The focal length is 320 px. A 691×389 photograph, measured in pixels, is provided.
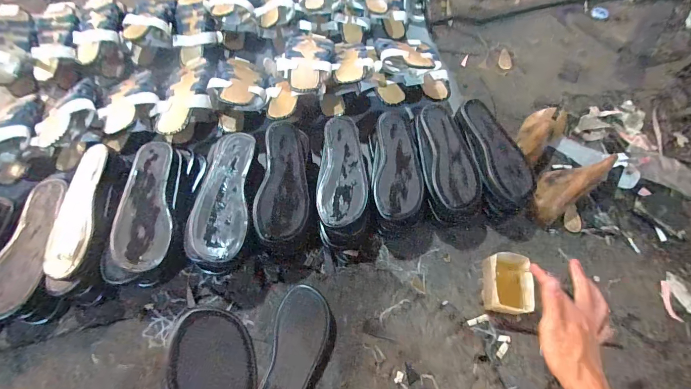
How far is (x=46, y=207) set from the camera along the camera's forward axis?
574 millimetres

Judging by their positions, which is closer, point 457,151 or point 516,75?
point 457,151

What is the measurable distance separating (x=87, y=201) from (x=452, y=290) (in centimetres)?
65.9

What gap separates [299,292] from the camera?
1.779 ft

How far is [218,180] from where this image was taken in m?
0.54

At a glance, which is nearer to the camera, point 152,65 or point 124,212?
point 124,212

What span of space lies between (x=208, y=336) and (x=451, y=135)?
536mm

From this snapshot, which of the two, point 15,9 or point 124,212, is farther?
point 15,9

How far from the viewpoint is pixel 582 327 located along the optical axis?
0.41m

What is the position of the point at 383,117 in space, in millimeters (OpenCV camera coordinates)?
(78, -158, 656)

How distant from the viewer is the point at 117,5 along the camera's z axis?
77.3 centimetres

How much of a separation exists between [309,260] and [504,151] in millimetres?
434

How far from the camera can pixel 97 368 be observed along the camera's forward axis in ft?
1.75

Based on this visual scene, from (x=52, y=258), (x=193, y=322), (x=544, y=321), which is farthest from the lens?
(x=52, y=258)

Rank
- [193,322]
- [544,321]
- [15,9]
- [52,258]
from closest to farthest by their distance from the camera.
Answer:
[193,322] → [544,321] → [52,258] → [15,9]

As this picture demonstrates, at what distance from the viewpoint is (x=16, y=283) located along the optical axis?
0.53m

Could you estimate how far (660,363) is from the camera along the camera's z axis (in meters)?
0.55

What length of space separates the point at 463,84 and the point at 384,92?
276 millimetres

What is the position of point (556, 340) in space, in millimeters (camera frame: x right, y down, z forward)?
(269, 187, 406)

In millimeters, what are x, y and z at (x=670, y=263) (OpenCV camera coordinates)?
(655, 139, 641)

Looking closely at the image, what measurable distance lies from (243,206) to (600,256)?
69.9 centimetres

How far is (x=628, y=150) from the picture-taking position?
752mm

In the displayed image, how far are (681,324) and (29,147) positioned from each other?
51.01 inches
